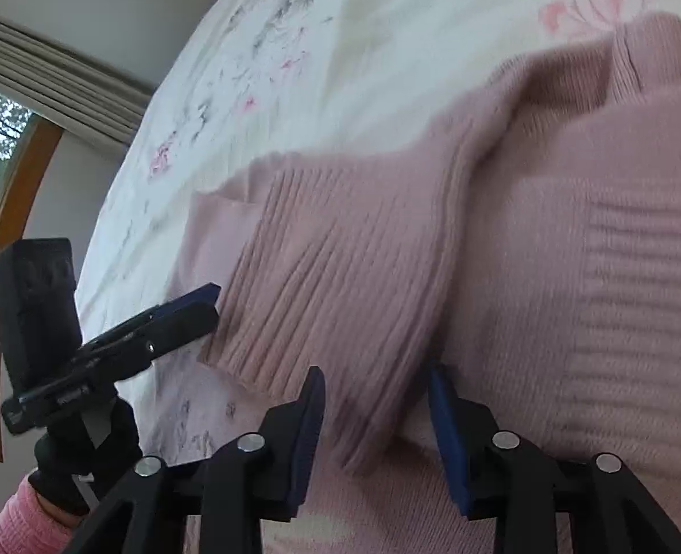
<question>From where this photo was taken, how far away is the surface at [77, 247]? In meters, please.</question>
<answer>1.119 m</answer>
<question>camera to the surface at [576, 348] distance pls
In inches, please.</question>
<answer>3.5 in</answer>
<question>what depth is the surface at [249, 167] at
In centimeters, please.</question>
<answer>32.0 cm</answer>
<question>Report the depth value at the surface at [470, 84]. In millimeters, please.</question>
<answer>169 mm</answer>
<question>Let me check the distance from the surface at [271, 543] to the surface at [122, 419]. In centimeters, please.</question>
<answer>13.1 cm</answer>
